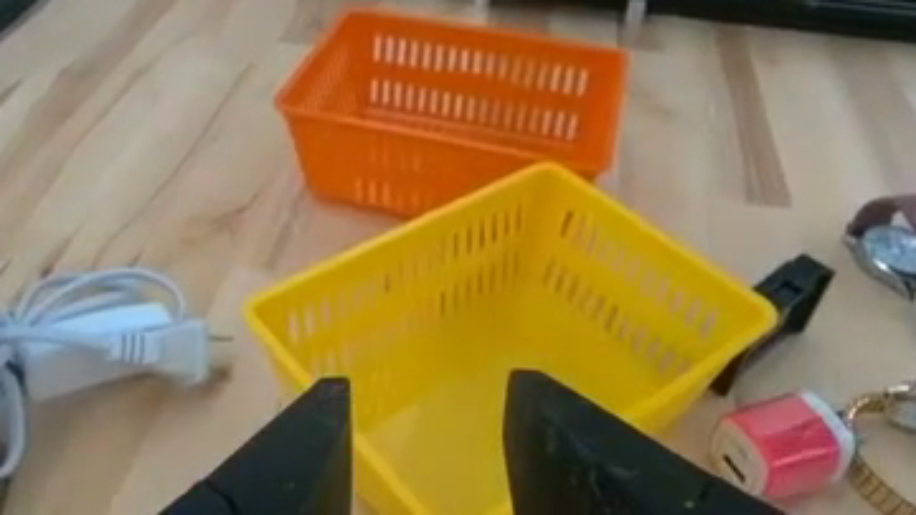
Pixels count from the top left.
To line up with the yellow tray seen at (526,277), should the gripper sidestep left or right?

Right.

On screen, relative to the orange tray seen at (425,105), is the yellow tray seen at (526,277) up or down?

Down.

